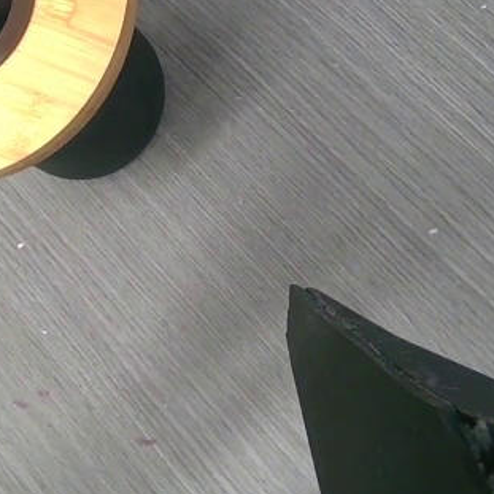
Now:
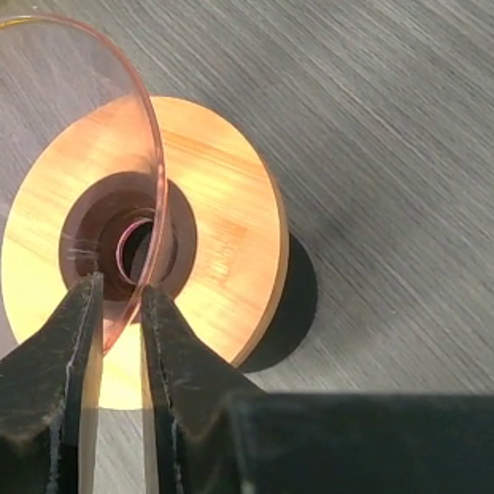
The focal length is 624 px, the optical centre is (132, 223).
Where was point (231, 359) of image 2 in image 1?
[83, 103]
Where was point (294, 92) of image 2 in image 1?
out of view
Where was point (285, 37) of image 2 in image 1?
out of view
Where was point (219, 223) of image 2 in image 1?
out of view
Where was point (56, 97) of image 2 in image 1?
out of view
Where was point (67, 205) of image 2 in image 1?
out of view
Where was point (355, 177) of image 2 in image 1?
out of view
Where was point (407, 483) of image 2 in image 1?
on the gripper
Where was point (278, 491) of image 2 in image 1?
on the gripper
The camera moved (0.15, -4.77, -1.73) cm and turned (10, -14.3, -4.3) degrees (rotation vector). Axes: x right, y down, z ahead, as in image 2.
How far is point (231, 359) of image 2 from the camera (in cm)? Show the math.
Same point in image 1: (83, 103)
Lens distortion: small
Corrected for the turn = (83, 103) rotated by (-10, 14.3, 4.3) degrees = (245, 216)
Parallax in y = 216 - 359 = -143 px
Pixels from centre = 216 - 223 = -7 px
Depth = (focal length × move down - pixels from centre × move ahead) / parallax = (624 × (-4.77) - (-7) × (-1.73)) / (-143) = (-2976.48 - 12.11) / (-143) = -2988.59 / (-143) = 20.9 cm
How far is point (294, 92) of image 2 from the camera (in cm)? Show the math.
Same point in image 1: out of view, so can't triangulate
Estimated depth ≈ 36.9 cm
